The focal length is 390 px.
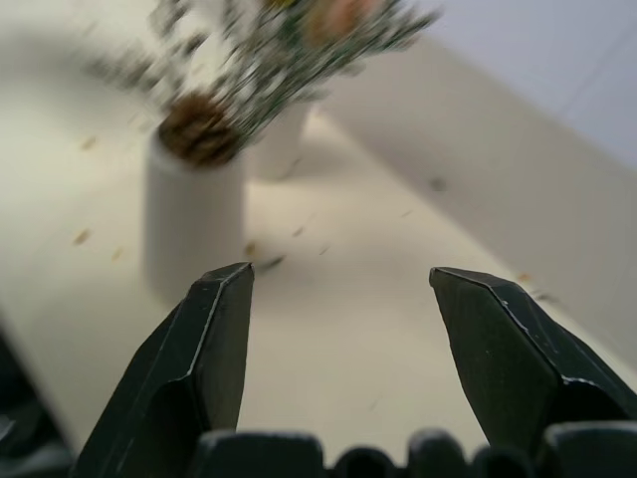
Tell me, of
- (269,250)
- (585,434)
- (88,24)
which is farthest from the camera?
(88,24)

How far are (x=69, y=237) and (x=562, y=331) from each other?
0.359 meters

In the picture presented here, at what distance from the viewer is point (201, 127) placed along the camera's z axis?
0.221m

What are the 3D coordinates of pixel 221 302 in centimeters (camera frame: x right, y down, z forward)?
(-1.7, 1.2, 7.3)

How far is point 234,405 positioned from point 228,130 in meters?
0.181

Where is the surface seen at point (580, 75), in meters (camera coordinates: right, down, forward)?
(0.433, -0.266, 0.629)

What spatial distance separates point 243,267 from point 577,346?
0.066 metres

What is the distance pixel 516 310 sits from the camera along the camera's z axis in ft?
0.231

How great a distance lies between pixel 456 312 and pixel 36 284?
1.053 ft

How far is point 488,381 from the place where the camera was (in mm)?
75

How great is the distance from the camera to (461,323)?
0.088m

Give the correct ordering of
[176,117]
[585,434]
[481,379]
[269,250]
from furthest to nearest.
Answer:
1. [269,250]
2. [176,117]
3. [481,379]
4. [585,434]

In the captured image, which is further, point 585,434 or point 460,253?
point 460,253

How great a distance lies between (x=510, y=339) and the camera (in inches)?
2.70

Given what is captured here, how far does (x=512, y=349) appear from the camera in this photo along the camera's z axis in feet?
0.222

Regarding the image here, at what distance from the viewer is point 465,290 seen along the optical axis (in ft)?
0.283

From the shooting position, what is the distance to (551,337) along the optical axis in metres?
0.065

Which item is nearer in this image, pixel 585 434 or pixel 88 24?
pixel 585 434

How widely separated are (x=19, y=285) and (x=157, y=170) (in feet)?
0.532

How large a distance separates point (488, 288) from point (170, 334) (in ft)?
0.198

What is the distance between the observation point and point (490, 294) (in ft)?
0.250

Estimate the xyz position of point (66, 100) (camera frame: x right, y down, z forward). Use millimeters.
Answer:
(-265, -149, 416)

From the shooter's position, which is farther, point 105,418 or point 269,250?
point 269,250
